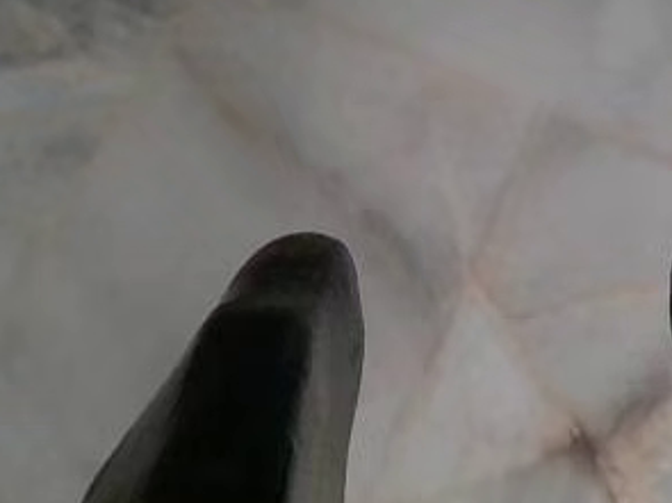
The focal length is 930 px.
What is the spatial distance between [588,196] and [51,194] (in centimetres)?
41.9

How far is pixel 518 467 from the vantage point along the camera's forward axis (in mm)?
651

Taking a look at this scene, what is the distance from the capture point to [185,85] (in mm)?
751

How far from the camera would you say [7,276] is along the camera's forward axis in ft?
2.43

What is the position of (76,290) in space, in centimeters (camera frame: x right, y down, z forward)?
(-19.7, 2.8, 72.8)

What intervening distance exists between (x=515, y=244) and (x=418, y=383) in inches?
4.96

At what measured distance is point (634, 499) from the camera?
0.63m

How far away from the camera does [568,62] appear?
2.325 feet

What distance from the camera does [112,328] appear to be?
717 mm

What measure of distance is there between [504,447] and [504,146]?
0.736ft

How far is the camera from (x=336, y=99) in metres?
0.73

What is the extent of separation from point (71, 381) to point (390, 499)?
253mm

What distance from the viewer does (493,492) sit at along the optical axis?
2.133ft

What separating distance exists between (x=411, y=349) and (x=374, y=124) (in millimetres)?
178

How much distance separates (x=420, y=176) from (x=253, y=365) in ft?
2.12

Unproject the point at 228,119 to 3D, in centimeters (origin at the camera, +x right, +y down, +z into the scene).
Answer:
(-8.5, -10.6, 73.8)

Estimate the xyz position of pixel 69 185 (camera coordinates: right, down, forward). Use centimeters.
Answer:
(-20.9, -5.4, 74.8)

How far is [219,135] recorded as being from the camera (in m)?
0.74
